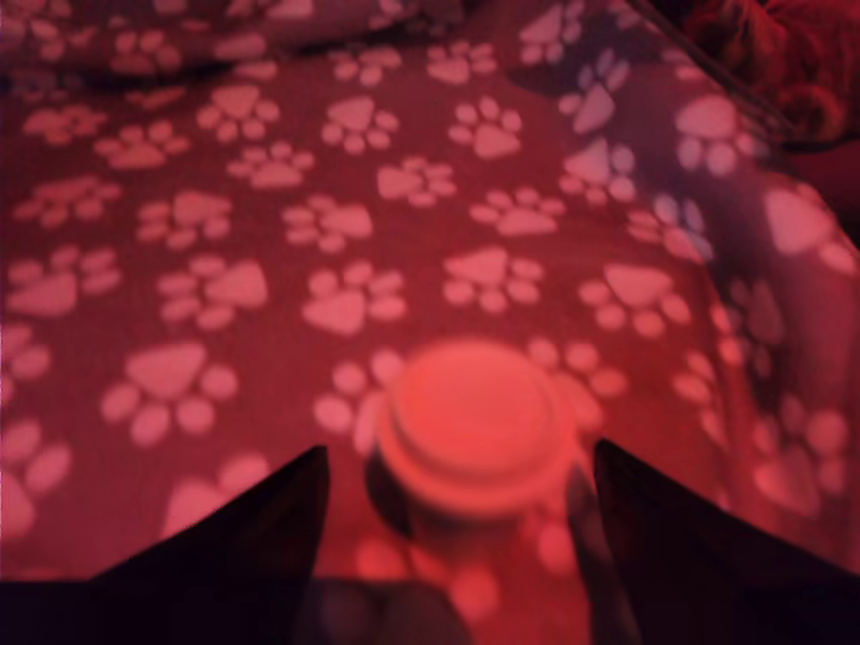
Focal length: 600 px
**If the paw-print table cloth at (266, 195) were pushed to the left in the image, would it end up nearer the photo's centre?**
no

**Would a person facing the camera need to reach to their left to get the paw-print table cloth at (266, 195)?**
no

